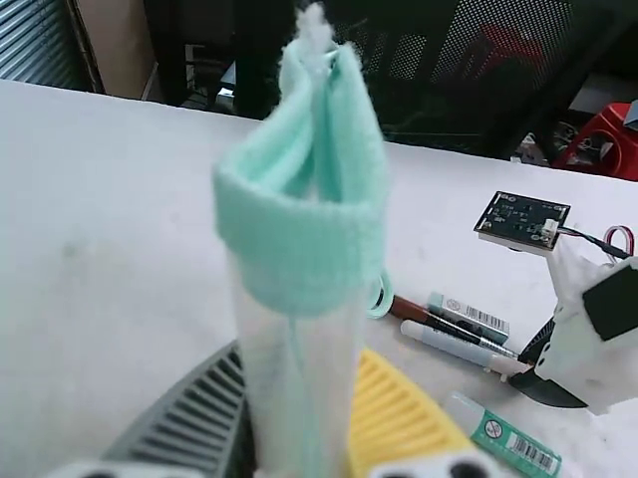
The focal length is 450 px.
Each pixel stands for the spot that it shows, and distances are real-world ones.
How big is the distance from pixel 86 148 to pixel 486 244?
359 millimetres

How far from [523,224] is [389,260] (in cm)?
12.7

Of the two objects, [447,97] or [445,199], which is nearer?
[445,199]

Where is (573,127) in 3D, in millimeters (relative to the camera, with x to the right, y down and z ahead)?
(1074, -477, 1904)

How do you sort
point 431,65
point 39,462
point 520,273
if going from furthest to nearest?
point 431,65 → point 520,273 → point 39,462

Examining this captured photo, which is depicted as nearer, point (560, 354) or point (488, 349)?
point (560, 354)

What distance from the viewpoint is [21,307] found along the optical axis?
278mm

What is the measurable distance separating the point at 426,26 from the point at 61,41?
79.3cm

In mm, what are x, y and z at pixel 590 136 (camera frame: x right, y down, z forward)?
(977, -375, 1624)

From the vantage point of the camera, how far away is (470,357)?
30.8 centimetres

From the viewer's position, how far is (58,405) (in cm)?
24.3

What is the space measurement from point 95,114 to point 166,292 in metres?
0.222

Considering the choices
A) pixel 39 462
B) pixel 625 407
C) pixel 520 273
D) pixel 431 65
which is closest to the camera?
pixel 39 462

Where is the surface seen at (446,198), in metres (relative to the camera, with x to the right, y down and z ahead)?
(0.124, -0.041, 0.437)

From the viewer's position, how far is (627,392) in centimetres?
23.8

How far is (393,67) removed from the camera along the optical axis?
563mm

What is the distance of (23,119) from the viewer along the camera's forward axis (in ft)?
1.307

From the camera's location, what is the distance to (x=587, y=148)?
1.666 m

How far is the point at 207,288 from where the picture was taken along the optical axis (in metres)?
0.314

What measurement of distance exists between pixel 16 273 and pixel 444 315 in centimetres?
29.1

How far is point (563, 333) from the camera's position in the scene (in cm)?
24.4

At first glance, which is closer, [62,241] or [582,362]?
[582,362]

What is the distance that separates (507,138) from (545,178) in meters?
0.202
